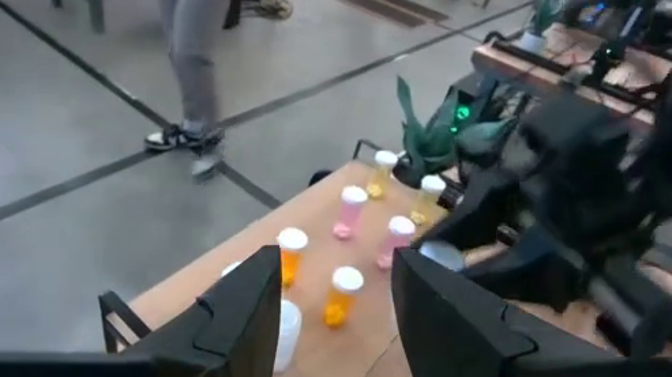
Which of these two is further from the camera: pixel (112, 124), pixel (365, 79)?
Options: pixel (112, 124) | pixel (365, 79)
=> pixel (365, 79)
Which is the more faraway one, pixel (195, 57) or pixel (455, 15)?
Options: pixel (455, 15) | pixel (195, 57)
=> pixel (455, 15)
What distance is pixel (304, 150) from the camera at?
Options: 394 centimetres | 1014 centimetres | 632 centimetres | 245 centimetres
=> 245 centimetres
